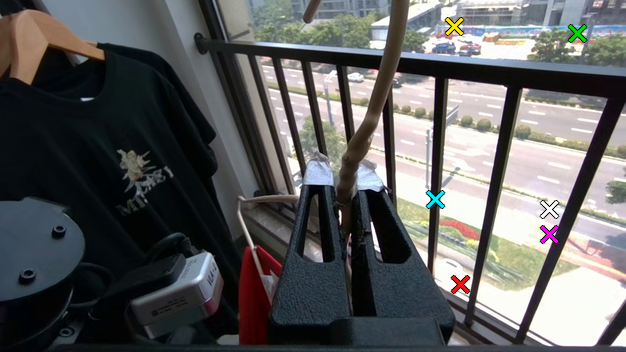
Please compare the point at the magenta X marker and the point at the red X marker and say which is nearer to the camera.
The nearer one is the point at the magenta X marker.
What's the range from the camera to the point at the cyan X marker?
Roughly 82.5 centimeters from the viewpoint.
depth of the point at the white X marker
63.9 centimeters.
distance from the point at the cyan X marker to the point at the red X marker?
I'd say 33.5 centimeters.
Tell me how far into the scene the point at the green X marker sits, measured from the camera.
47.7 centimeters from the camera.
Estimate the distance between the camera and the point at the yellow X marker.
Roughly 60.2 centimeters from the viewpoint.
